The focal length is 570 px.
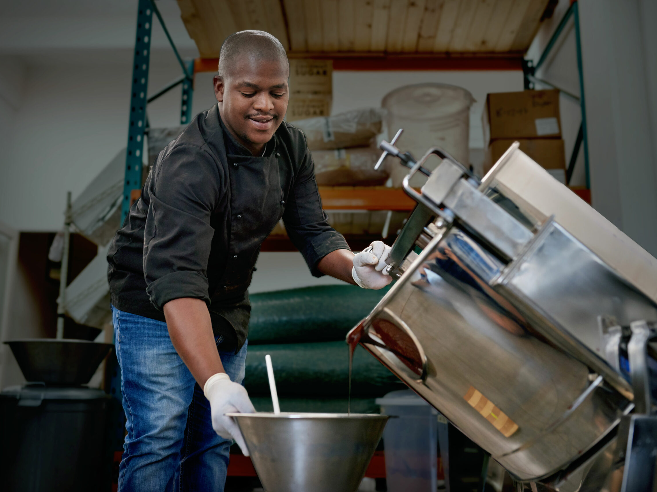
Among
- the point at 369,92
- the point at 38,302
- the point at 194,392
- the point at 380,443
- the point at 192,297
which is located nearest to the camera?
the point at 192,297

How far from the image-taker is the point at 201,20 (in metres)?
2.32

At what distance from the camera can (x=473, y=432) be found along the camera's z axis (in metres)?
0.69

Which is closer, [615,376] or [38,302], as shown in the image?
[615,376]

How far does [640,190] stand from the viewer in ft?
6.10

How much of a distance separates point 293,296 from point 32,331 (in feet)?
10.8

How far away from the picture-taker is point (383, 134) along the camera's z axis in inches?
114

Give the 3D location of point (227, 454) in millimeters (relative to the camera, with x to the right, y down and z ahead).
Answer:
(-206, 423, 1158)

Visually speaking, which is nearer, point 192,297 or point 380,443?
point 192,297

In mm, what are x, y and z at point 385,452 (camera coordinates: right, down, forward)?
(171, 628, 1743)

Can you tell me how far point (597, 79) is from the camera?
2.05 m

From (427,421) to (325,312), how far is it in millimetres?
604

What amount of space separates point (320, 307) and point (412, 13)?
4.05ft

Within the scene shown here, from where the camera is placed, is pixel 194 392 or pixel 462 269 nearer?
pixel 462 269

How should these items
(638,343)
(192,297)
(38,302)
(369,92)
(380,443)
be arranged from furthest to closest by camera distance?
(38,302)
(369,92)
(380,443)
(192,297)
(638,343)

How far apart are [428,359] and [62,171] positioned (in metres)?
3.94

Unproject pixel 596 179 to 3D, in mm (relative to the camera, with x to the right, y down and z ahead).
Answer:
(960, -239, 2072)

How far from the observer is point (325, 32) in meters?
2.47

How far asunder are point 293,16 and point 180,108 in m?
1.87

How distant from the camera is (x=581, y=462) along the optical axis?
61cm

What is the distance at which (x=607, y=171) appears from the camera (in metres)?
1.96

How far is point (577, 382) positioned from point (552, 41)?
2288mm

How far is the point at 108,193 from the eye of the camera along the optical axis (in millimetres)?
3451
